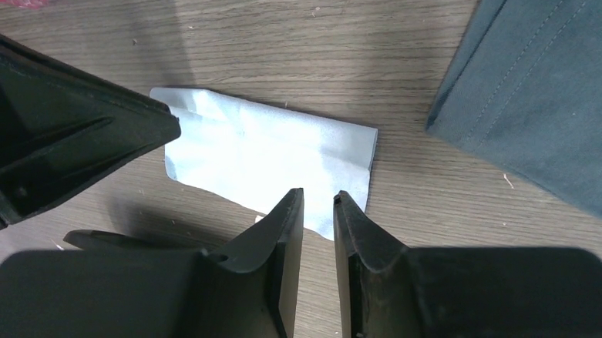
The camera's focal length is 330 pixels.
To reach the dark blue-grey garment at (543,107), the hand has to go right.
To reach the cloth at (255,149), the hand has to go left.
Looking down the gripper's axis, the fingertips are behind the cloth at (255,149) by 4.5 cm.
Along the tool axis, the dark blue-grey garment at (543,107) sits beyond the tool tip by 1.2 cm.
